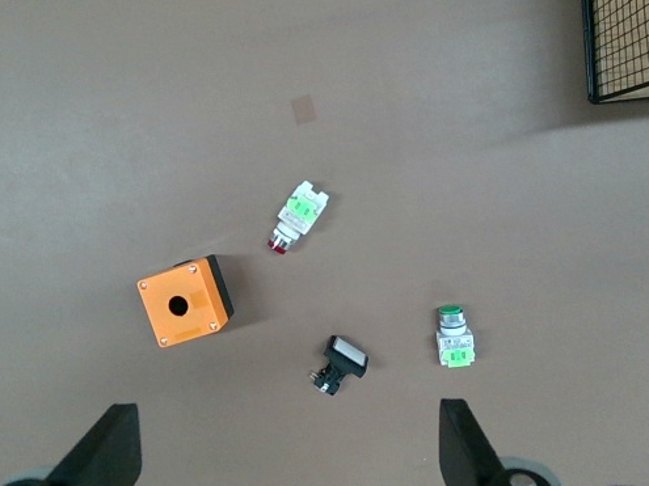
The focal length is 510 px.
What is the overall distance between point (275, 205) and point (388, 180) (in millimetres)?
131

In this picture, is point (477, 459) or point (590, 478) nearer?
point (477, 459)

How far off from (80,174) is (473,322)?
488mm

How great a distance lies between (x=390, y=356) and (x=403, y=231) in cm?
14.7

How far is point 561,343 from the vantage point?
0.578 m

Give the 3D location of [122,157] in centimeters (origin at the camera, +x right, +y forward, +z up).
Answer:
(-23.5, 58.5, 9.9)

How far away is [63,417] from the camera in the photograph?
63.7 centimetres

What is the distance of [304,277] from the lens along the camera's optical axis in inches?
23.19

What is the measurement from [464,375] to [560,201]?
0.224 m

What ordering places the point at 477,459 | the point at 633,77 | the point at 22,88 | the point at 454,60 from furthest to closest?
the point at 22,88, the point at 454,60, the point at 633,77, the point at 477,459

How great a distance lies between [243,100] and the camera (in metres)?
0.565

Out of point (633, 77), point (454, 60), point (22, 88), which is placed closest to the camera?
point (633, 77)

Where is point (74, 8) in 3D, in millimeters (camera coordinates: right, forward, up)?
(-286, 565, 268)

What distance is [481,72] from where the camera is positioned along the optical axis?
1.779ft

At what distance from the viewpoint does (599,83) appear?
20.62 inches

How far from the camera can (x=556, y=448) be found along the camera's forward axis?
0.596 meters

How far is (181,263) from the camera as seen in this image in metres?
0.594

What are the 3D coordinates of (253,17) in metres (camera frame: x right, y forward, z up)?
(-0.079, 0.552, 0.251)

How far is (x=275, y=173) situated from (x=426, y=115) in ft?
0.589

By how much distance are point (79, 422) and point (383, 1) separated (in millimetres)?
616

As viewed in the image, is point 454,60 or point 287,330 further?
point 287,330

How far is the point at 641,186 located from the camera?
546 mm

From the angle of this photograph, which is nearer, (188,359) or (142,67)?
(142,67)
